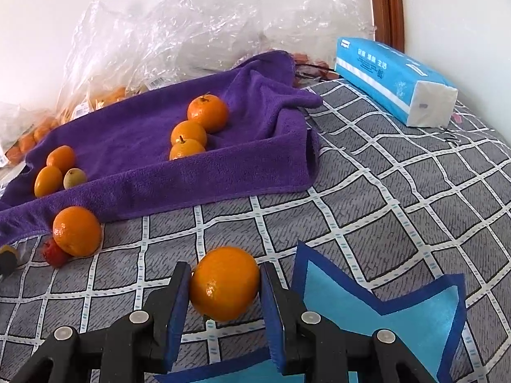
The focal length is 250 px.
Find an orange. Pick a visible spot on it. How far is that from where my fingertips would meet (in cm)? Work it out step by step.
Where the fingertips would meet: pixel (227, 275), depth ≈ 12.9 cm
Orange: pixel (225, 283), depth ≈ 9.9 cm
Ahead = object depth - fingertip depth = 9.9 - 12.9 = -3.0 cm
Right of the fingertips ≈ -0.1 cm
Down from the fingertips ≈ -0.5 cm
Straight-line distance = √(ahead² + right² + down²) = √((-3.0)² + (-0.1)² + (-0.5)²) = 3.0 cm
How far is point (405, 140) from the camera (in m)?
0.183
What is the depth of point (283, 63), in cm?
30.8
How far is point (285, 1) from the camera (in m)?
0.364
